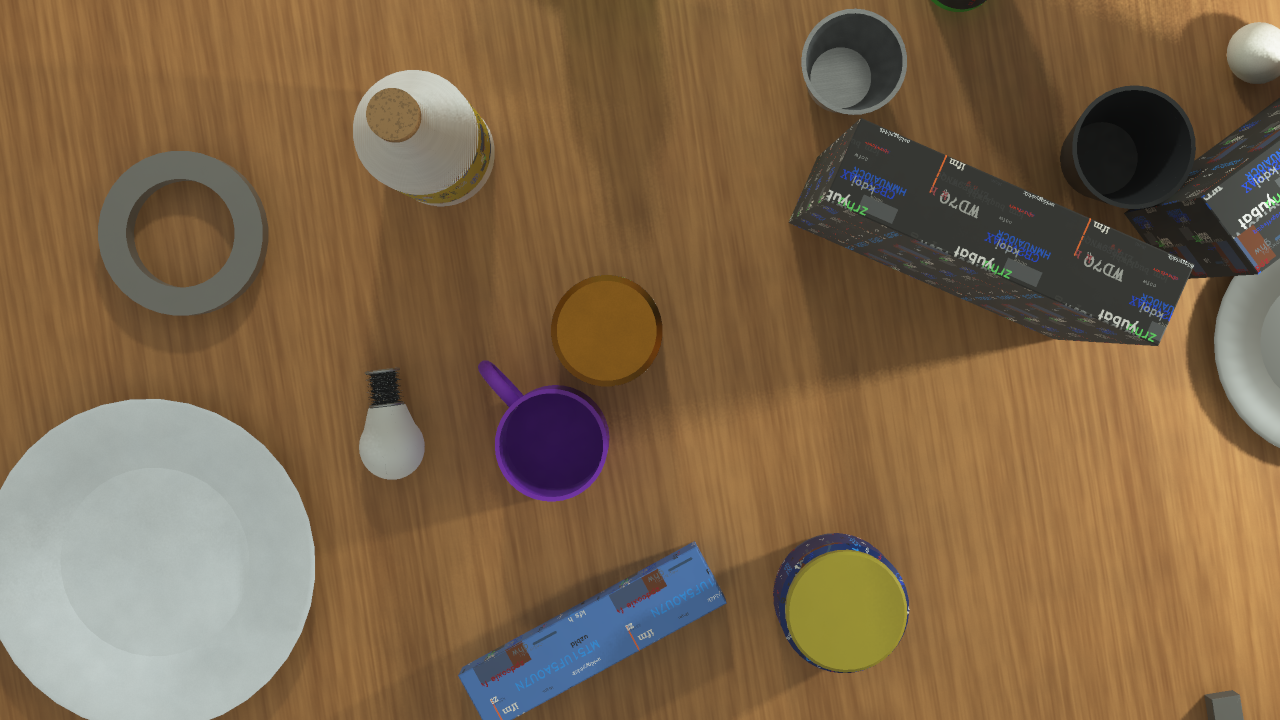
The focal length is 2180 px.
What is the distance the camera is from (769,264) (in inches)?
60.82

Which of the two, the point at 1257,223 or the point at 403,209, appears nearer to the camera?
the point at 1257,223

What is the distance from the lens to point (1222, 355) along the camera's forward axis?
60.21 inches

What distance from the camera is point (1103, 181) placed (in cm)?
153.9

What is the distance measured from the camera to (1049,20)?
5.055ft

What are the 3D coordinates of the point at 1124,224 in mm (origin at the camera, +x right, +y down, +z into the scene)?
(344, -96, 1544)

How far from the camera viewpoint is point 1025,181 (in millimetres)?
1543

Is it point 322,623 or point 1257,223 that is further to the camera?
point 322,623

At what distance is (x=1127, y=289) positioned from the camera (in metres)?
1.232

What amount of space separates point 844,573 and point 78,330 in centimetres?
56.8

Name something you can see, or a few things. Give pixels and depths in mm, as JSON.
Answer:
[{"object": "cup", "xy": [1129, 148], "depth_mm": 1539}, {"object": "mug", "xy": [548, 438], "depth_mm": 1544}]

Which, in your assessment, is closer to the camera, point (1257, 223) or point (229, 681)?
point (1257, 223)

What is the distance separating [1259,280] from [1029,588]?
0.271 meters

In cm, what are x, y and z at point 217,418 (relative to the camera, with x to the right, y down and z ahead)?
(-29.6, 4.1, 152.5)

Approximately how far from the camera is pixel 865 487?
154.8cm

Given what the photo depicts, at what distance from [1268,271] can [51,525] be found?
87.8cm

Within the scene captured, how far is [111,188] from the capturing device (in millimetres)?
1521

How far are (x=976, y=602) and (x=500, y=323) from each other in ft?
1.289
